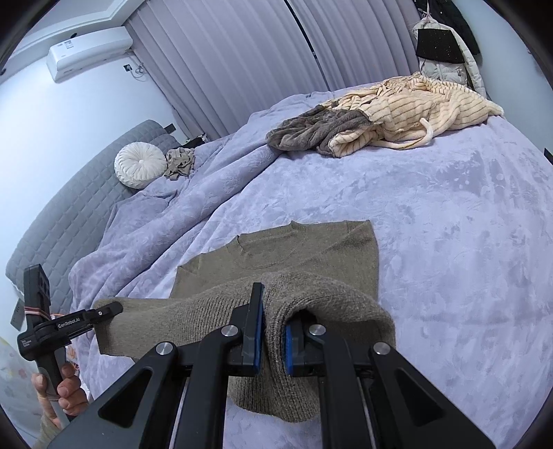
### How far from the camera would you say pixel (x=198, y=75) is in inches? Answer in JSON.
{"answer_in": 56.9}

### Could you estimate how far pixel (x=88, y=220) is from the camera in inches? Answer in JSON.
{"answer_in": 34.8}

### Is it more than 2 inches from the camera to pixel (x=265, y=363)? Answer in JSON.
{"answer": true}

